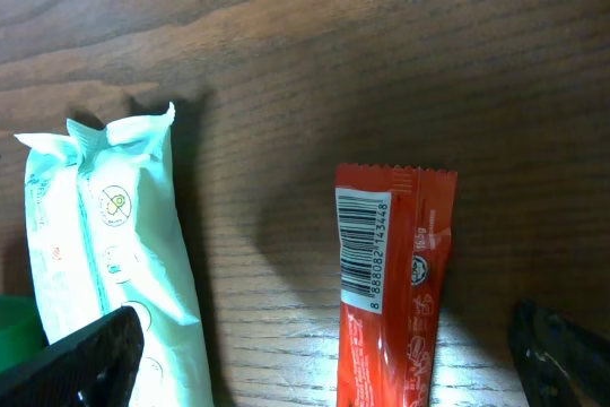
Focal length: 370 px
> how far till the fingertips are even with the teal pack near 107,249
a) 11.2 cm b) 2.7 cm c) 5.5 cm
b
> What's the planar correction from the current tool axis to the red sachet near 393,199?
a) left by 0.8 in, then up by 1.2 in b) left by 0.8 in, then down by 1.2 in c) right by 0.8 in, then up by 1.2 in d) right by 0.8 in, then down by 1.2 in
c
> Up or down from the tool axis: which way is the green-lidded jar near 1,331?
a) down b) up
a
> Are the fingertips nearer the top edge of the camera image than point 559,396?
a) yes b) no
a
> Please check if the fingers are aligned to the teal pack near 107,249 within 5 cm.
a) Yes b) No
b
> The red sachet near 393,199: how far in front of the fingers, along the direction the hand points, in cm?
1.9 cm.
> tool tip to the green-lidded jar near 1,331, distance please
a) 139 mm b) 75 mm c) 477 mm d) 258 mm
a
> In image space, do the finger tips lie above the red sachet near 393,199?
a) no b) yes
a
